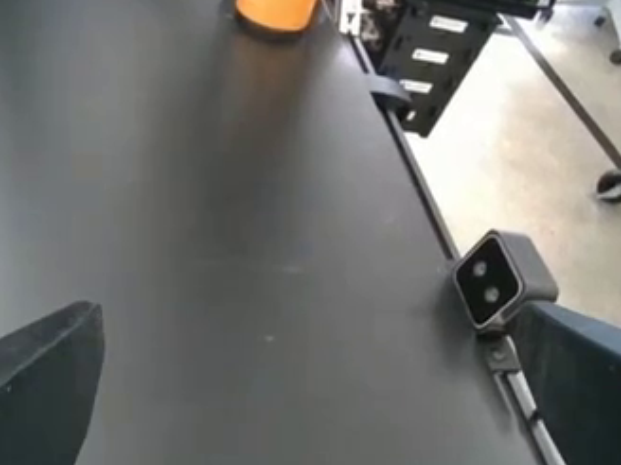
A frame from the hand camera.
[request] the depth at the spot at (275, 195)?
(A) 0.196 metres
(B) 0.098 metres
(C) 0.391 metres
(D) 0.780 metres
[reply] C
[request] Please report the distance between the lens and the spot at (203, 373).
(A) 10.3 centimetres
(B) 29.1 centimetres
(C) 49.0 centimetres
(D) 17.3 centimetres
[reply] B
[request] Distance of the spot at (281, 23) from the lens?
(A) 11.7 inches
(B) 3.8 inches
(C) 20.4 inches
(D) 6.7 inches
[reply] C
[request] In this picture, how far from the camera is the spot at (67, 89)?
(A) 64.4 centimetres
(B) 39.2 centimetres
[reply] B
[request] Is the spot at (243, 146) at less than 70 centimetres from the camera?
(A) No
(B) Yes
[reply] B
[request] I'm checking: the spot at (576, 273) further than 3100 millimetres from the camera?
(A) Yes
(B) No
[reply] B
